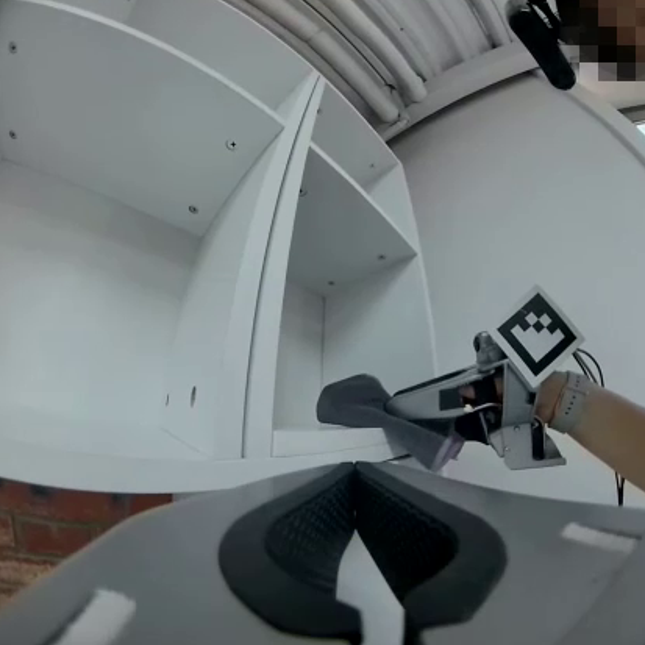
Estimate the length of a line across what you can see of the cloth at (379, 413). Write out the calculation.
Physical size ≈ 16.4 cm
Opposite edges: (324, 389), (460, 449)
Size in the image = √((460 − 324)² + (449 − 389)²) = 149 px
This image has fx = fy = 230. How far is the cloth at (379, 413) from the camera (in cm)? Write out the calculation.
Distance = focal length × physical size / size in the image = 230 × 16.4 / 149 = 25.3 cm
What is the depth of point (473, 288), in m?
0.693
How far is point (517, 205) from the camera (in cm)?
64.5
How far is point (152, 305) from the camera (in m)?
0.266
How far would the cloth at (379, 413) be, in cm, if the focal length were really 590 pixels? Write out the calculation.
Distance = focal length × physical size / size in the image = 590 × 16.4 / 149 = 64.9 cm
